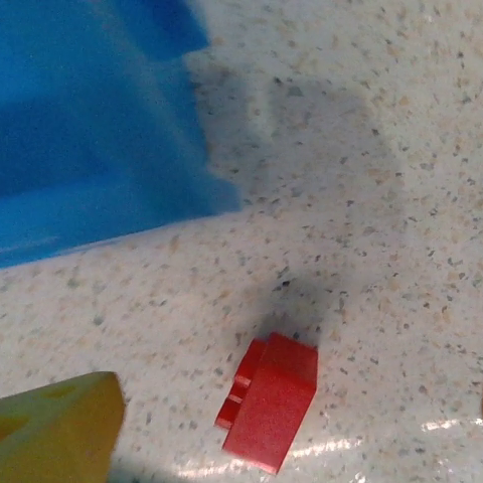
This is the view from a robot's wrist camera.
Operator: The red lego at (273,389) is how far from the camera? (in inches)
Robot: 4.7 in
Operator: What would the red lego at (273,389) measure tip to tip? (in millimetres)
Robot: 41 mm
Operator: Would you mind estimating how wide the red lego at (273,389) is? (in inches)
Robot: 1.0 in
